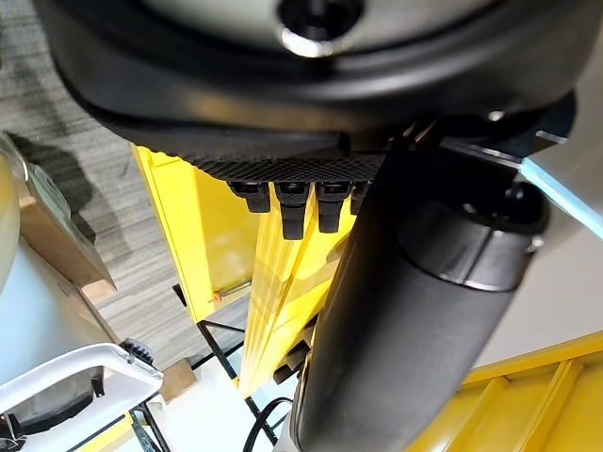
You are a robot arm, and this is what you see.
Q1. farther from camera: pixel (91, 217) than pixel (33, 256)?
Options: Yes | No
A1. Yes

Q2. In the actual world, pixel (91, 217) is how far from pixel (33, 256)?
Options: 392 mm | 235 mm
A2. 392 mm

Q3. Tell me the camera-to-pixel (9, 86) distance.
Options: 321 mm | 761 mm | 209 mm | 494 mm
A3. 494 mm

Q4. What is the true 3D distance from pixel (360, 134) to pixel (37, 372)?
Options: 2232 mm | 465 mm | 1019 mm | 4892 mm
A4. 465 mm

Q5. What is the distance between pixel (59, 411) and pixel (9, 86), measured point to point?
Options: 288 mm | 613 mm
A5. 613 mm

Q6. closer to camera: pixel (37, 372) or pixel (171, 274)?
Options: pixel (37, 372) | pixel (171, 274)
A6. pixel (37, 372)

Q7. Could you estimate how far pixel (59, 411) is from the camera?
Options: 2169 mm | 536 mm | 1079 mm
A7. 536 mm

